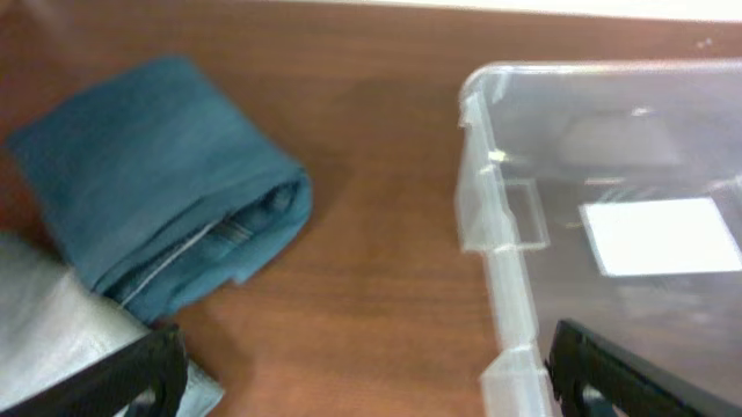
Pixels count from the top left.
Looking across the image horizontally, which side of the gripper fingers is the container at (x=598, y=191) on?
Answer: Right.
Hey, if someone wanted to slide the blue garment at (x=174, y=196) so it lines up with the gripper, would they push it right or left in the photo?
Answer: Right.
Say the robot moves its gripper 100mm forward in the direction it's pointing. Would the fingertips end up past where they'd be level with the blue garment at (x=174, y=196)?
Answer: No.
